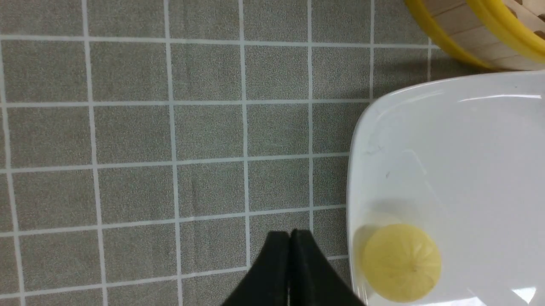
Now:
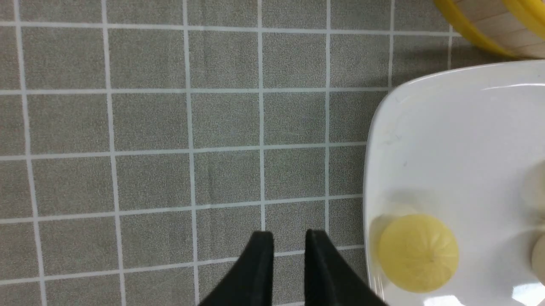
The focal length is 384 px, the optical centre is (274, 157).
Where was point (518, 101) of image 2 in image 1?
[496, 111]
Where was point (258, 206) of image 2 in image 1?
[242, 218]
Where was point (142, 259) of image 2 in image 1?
[125, 273]
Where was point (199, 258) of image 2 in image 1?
[183, 271]
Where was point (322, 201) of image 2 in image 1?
[307, 212]
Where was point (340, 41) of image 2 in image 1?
[321, 53]
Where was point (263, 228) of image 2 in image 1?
[247, 239]
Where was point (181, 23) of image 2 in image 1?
[163, 36]
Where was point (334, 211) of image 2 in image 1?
[318, 221]
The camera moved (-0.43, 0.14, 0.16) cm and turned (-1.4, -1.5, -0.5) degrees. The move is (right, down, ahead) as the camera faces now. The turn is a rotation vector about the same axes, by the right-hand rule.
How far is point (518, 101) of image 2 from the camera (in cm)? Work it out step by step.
Match in image 1: (496, 111)
Lens distortion: small
Corrected for the turn = (496, 111) rotated by (1.4, 1.5, 0.5) degrees = (511, 103)
Shift in x = 511 - 518 = -7 px, too small to triangulate
Depth by eye ≈ 29.4 cm
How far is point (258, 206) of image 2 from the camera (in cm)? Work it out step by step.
Match in image 1: (242, 218)
Lens distortion: small
Corrected for the turn = (242, 218) rotated by (1.4, 1.5, 0.5) degrees = (252, 208)
Shift in x = 252 - 258 = -6 px, too small to triangulate
Depth by eye ≈ 27.2 cm
